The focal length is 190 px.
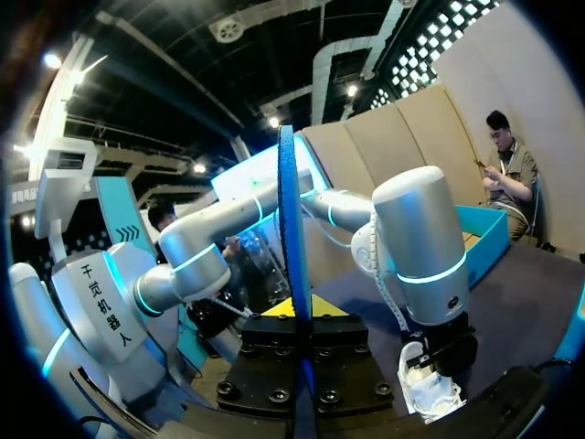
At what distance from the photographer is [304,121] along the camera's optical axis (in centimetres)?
522.6

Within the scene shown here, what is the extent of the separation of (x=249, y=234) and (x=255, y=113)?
161.02 inches

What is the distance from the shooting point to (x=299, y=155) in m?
1.849

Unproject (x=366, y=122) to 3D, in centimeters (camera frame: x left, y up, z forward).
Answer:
(-77.0, 131.1, 212.1)

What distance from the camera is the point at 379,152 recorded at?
2.179 meters

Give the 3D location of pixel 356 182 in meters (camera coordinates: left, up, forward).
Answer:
(-0.590, 0.490, 2.128)

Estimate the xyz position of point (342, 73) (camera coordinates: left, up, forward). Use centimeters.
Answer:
(-100.0, 412.8, 399.3)

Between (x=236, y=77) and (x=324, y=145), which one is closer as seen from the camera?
(x=324, y=145)

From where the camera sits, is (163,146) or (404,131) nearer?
(404,131)

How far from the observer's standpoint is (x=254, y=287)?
2278 millimetres

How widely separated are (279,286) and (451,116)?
3.219 m

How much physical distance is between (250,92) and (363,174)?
11.845 feet

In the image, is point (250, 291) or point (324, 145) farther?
point (250, 291)

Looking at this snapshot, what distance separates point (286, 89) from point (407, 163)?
3874 millimetres

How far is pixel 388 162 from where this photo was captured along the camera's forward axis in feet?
7.174

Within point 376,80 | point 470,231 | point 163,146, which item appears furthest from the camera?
point 376,80

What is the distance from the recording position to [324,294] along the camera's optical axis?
910mm

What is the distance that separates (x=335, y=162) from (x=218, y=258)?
1848 millimetres

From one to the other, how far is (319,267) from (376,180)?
1.273 m

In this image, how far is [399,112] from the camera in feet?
6.621

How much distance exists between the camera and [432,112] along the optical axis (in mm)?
1815

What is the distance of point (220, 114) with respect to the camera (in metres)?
3.909

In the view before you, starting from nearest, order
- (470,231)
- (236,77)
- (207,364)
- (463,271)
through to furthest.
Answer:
(463,271) → (470,231) → (207,364) → (236,77)
